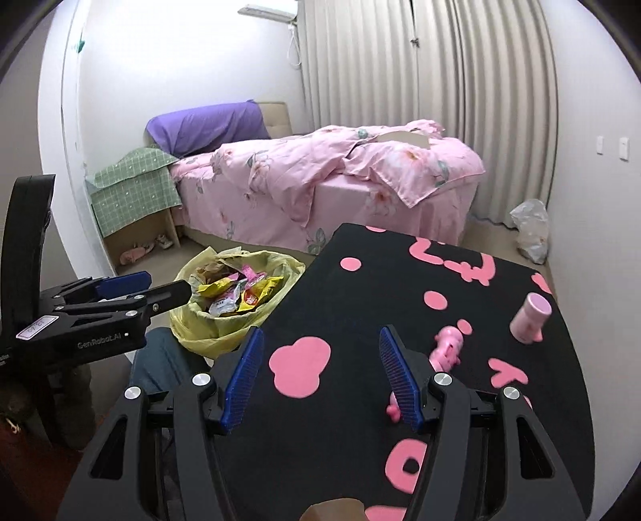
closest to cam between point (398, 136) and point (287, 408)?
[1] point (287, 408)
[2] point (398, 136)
1
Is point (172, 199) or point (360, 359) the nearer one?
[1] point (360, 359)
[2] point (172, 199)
1
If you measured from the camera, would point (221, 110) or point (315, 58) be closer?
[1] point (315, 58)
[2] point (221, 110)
2
